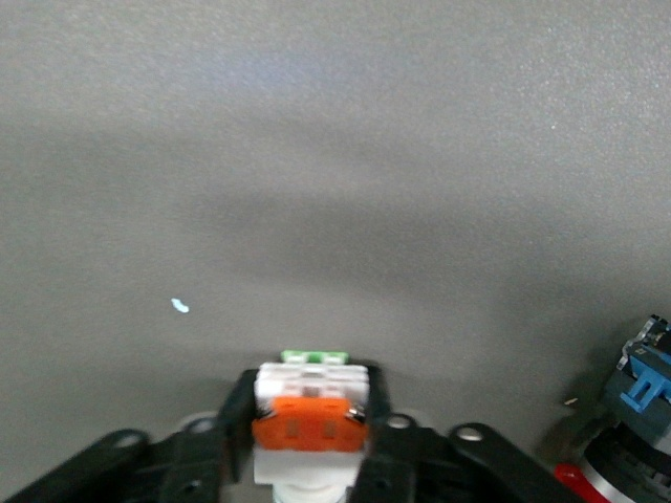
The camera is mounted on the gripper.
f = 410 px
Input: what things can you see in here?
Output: black gripper, orange, white and green part, blue and black part, small scraps
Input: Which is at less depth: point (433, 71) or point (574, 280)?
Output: point (433, 71)
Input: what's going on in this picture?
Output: a black gripper is around a white and orange part with a green end over a plain grey surface, with a black, blue and red object off at the right edge.
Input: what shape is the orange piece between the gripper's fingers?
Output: it's roughly rectangular.
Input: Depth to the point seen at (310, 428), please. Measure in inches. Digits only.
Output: 4.9
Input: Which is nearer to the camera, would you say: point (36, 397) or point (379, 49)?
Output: point (379, 49)
